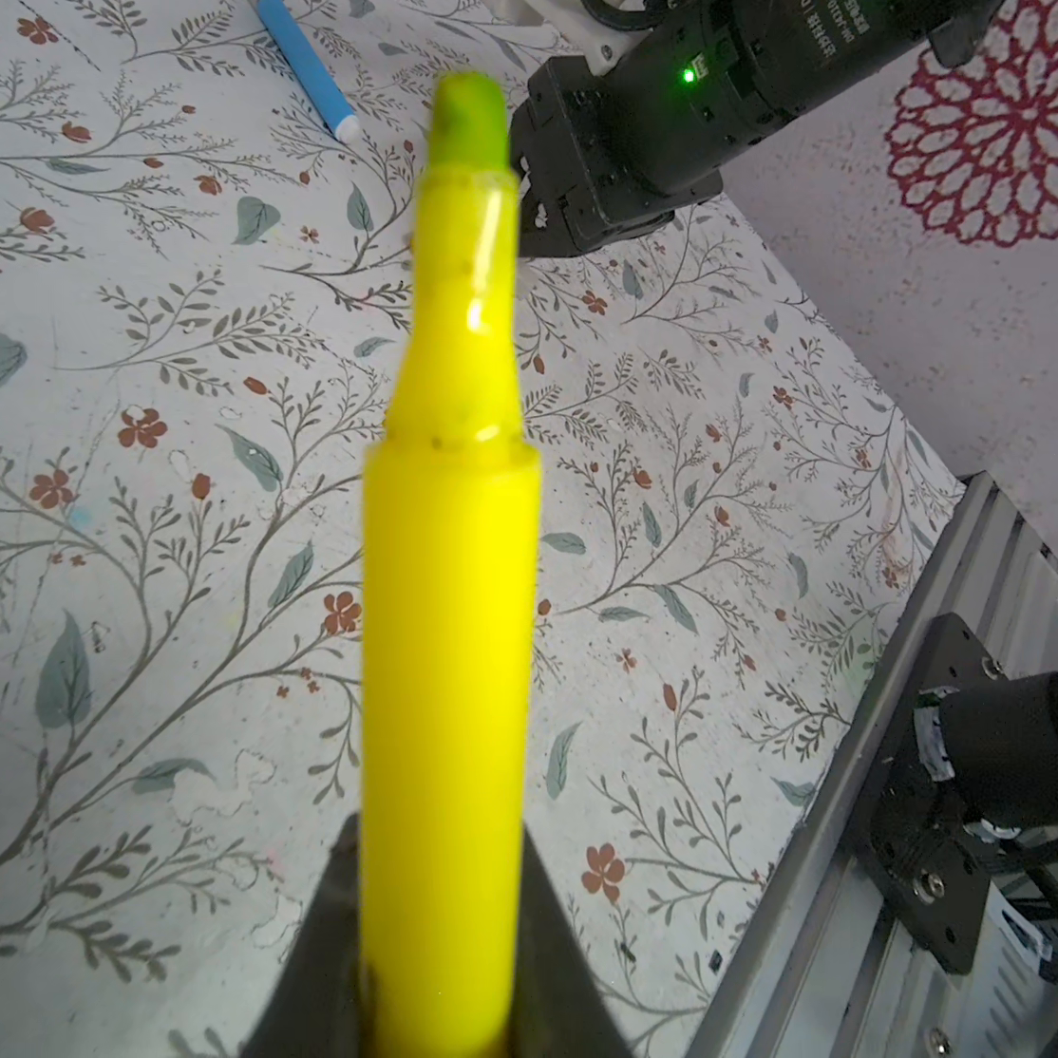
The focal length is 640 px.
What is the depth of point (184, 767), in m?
0.193
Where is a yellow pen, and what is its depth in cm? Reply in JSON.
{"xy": [450, 466], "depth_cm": 5.3}
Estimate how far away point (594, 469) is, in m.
0.332
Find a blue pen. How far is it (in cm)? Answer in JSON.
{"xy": [305, 63], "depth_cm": 35.8}
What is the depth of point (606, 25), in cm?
26.5
